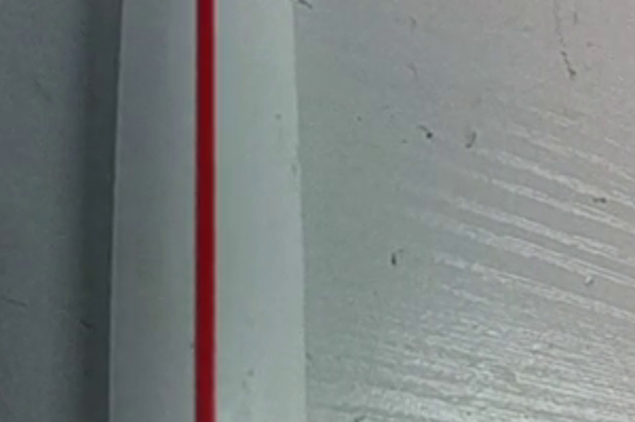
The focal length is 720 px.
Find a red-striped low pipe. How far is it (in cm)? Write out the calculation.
Pixel: (207, 260)
Edges: (114, 229), (300, 229)
Span in pixels = 300 - 114 = 186 px
Actual span ≈ 2.7 cm
Depth = focal length × actual span / span in pixels = 720 × 2.7 / 186 = 10.5 cm
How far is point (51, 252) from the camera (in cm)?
10.7
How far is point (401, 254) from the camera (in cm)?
10.7
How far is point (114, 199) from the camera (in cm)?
10.7
